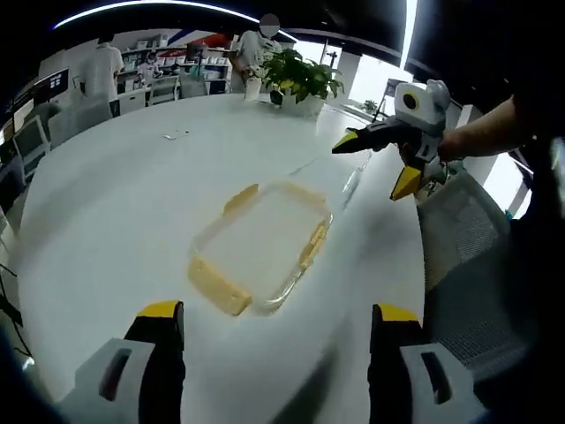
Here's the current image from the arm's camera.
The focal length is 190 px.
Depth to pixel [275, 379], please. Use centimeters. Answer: 10.8 cm
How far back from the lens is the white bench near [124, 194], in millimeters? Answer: 212 mm
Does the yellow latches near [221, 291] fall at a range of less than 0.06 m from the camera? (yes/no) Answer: No
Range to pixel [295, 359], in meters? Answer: 0.123 m
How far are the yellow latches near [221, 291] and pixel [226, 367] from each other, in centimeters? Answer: 6.6 cm
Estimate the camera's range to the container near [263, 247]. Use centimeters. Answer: 20.4 cm
